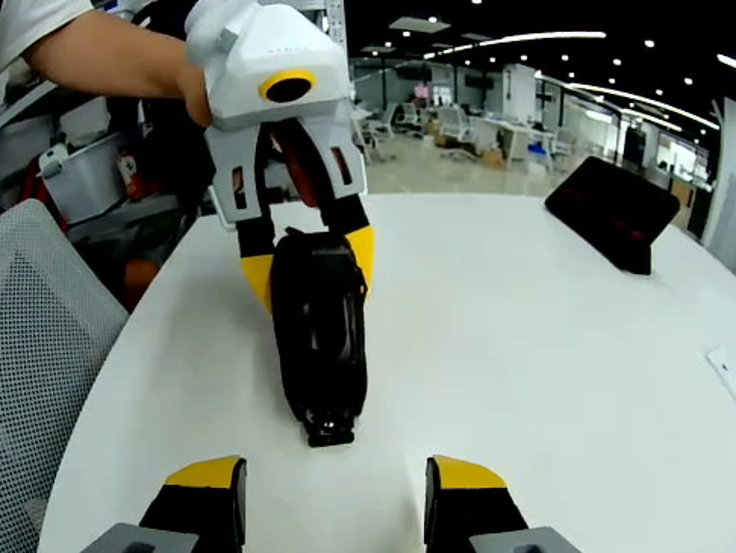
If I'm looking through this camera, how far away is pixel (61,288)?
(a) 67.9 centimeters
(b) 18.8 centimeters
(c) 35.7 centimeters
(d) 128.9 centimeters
b

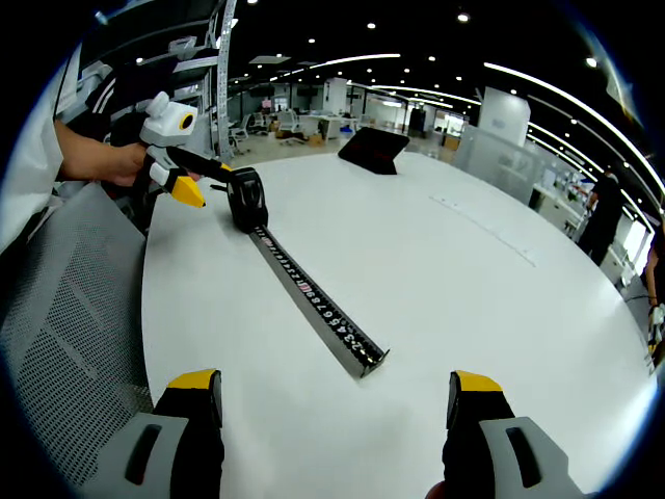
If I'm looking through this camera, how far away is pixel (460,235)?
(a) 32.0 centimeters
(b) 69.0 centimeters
a

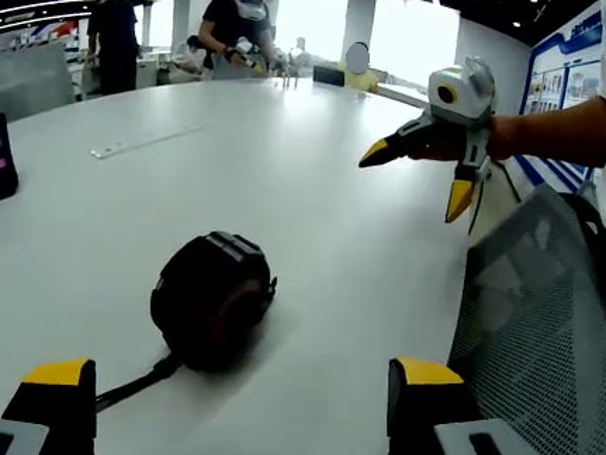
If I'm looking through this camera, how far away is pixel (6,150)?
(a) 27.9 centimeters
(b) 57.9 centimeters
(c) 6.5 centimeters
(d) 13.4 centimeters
a

